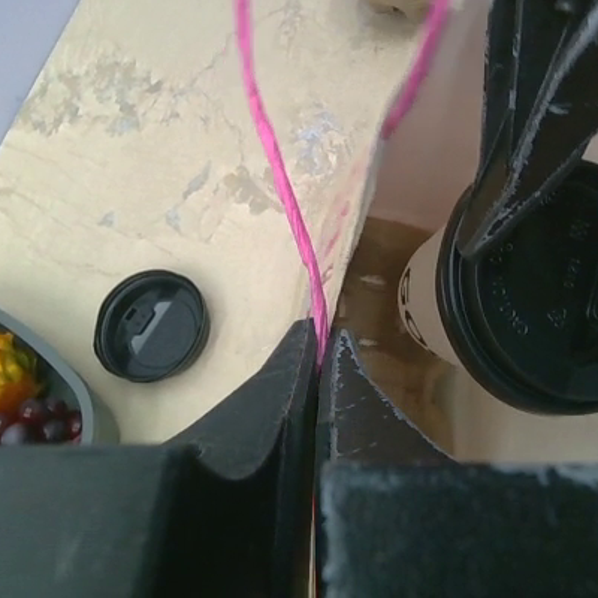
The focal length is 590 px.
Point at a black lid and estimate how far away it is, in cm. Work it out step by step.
Location: (151, 335)
Endpoints: (151, 271), (151, 380)
Size in the image = 380 - 271 = 109 px
Real size: about 8.9 cm
Depth = focal length * real size / size in the image = 590 * 8.9 / 109 = 48.2 cm
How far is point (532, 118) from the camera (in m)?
0.133
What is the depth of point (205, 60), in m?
0.608
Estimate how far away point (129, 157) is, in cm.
57.6
